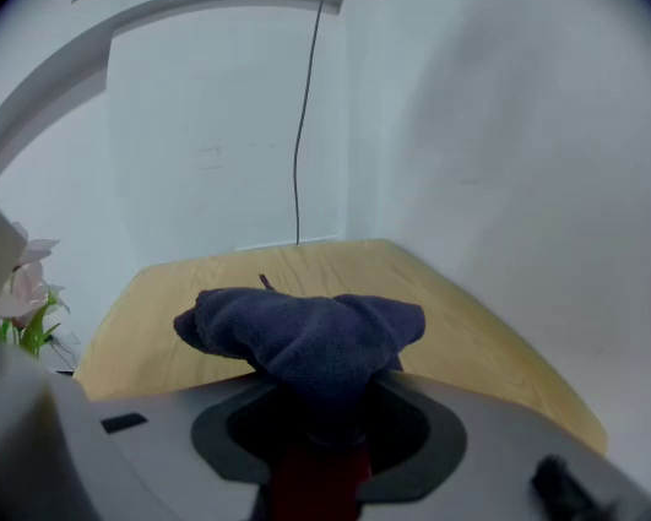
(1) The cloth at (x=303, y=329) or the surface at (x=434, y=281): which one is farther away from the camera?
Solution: the surface at (x=434, y=281)
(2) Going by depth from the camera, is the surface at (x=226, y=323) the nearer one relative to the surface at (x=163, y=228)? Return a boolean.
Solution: true
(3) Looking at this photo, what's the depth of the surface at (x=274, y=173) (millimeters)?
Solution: 495 mm
